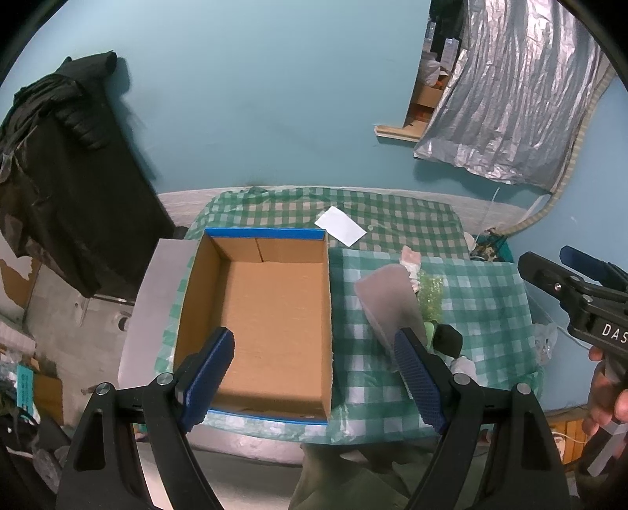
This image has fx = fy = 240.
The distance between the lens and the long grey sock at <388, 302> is 41.6 cm.
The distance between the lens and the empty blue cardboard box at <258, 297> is 46.4 cm.
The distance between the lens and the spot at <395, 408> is 35.9 cm.
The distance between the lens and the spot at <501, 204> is 102.2 cm.
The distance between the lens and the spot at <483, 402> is 5.6 cm.
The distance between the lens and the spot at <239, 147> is 83.4 cm.
